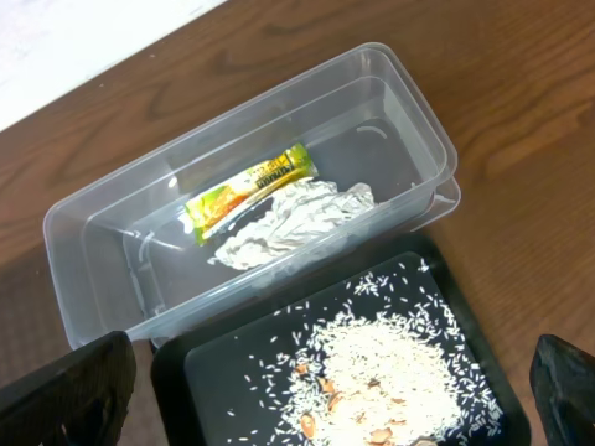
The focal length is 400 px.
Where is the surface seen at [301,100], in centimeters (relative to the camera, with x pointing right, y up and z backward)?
(0.4, 10.5, -34.7)

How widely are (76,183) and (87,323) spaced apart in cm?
21.6

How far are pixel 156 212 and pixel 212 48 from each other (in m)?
0.215

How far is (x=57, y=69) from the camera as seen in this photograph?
19.16 inches

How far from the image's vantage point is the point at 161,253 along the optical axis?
42.0cm

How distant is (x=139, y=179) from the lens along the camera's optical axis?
0.356 m

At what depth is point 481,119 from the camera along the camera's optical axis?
1.246 ft

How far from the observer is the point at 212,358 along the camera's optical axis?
384 mm

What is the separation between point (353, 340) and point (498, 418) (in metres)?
0.131

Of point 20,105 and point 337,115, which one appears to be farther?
point 20,105

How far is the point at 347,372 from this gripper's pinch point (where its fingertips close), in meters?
0.274

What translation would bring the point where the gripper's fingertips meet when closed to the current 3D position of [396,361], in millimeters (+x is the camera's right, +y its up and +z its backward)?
(78, -85, -247)

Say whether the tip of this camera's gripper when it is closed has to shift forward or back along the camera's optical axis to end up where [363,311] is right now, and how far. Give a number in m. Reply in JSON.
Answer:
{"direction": "forward", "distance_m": 0.265}

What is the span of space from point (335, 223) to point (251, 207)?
0.272ft

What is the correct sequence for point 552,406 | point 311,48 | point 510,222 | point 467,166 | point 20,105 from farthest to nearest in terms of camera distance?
point 20,105
point 311,48
point 467,166
point 510,222
point 552,406

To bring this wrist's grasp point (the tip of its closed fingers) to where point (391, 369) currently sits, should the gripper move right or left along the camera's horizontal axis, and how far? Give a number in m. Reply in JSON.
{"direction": "right", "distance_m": 0.074}

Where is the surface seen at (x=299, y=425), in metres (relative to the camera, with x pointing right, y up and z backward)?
(0.002, -0.176, -0.349)

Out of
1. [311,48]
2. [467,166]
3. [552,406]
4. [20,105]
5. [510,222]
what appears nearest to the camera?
[552,406]

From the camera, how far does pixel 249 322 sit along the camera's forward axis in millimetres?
383

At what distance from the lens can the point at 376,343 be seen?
0.349 m

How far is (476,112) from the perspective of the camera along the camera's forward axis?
0.383 meters

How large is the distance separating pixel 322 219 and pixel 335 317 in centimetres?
9.0

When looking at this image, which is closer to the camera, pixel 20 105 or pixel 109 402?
pixel 109 402

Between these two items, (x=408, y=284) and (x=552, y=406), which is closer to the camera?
(x=552, y=406)

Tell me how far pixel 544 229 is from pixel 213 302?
0.292 metres

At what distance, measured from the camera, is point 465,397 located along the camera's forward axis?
0.320 metres

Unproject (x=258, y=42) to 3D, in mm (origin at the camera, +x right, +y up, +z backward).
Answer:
(-44, 209, -469)
